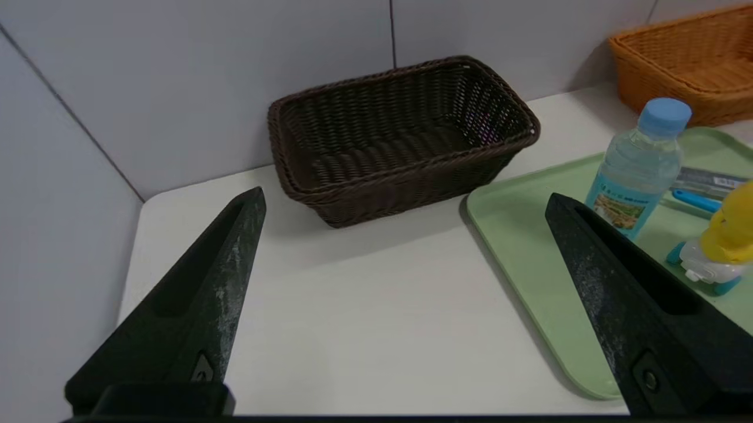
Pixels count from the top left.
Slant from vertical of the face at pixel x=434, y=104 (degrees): 10
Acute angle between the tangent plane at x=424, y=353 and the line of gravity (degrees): 90
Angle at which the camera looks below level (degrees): 47
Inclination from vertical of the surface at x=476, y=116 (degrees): 18
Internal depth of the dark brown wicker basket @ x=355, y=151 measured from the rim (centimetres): 9
